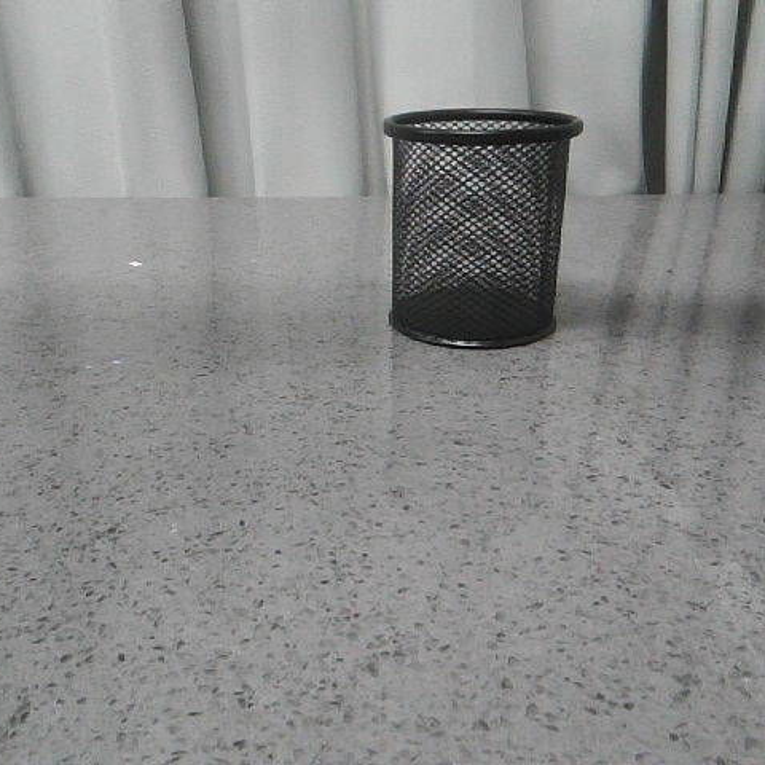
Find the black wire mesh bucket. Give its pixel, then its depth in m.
(478, 200), 0.332 m
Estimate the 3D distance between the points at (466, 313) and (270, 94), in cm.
37.5
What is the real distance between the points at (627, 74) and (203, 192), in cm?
37.7
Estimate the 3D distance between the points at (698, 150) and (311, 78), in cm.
33.7
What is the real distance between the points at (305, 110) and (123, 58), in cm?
14.9
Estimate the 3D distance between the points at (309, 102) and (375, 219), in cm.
13.8
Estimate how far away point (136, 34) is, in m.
0.620
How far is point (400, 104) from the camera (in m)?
0.656
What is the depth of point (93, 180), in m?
0.707
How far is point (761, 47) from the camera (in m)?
0.657
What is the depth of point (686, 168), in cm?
68.0
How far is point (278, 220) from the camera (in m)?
0.682
